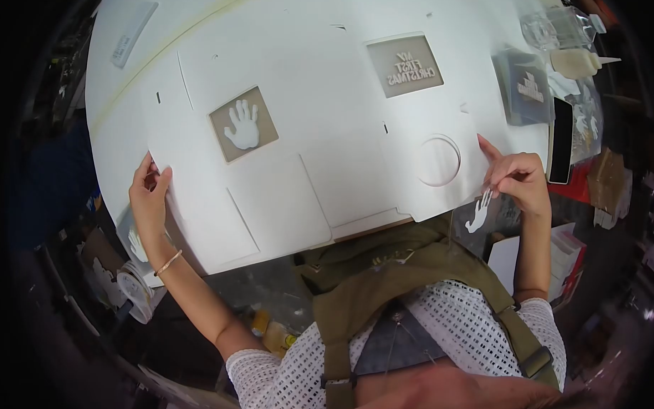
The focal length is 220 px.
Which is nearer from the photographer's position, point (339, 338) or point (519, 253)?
point (339, 338)

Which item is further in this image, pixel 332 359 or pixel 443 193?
pixel 443 193

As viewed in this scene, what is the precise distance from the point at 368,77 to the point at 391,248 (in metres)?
0.260

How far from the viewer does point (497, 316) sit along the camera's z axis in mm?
170

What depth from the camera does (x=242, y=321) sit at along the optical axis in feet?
4.032

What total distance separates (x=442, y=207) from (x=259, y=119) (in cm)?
27.5

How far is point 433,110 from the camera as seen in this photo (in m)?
0.239

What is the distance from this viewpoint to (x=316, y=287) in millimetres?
374

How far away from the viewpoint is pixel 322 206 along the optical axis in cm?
29.0

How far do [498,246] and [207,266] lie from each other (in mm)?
1347

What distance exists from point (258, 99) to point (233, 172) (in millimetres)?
102

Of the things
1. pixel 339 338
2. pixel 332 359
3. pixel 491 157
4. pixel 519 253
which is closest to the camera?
pixel 332 359

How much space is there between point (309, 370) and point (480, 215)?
0.272 metres

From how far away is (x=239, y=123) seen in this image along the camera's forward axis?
257mm

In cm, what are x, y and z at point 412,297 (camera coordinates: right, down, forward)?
(10.5, 11.6, 24.1)

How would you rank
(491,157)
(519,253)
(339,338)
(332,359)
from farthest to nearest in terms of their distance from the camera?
(519,253), (491,157), (339,338), (332,359)

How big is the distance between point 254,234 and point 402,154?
0.759 ft

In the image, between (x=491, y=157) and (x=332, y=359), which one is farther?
(x=491, y=157)

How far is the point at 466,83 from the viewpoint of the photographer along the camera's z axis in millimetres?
226

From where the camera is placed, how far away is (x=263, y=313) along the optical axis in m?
1.355

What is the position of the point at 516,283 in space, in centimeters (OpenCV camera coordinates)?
(36.8, 15.1, 28.9)

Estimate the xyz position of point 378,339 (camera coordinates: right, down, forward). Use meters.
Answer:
(0.057, 0.154, 0.213)

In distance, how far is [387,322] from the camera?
0.226 metres
